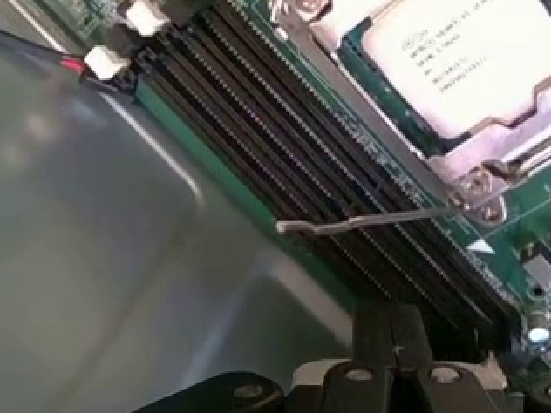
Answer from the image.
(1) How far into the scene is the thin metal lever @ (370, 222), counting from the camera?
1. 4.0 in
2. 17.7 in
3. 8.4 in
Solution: 3. 8.4 in
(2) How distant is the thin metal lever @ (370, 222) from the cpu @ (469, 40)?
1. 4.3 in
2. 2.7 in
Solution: 2. 2.7 in
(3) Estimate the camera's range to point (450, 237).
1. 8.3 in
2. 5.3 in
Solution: 1. 8.3 in
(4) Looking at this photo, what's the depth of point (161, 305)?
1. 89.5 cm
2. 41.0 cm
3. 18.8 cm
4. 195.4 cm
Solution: 3. 18.8 cm
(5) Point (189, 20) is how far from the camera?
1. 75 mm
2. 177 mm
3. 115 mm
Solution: 2. 177 mm
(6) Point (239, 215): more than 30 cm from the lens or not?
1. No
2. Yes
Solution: 1. No
